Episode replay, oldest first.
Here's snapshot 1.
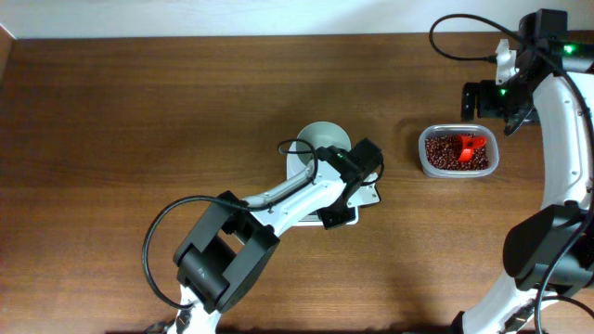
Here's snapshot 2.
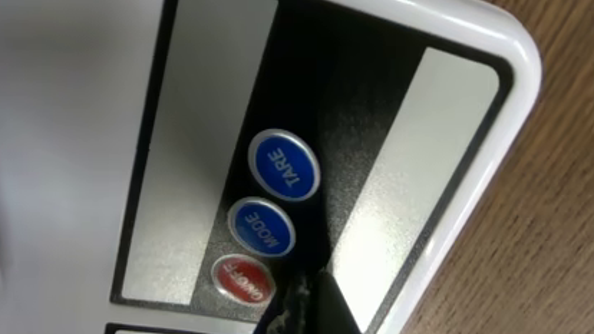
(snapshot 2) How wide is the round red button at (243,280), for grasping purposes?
0.5 in

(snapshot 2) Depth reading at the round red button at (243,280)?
3.6 in

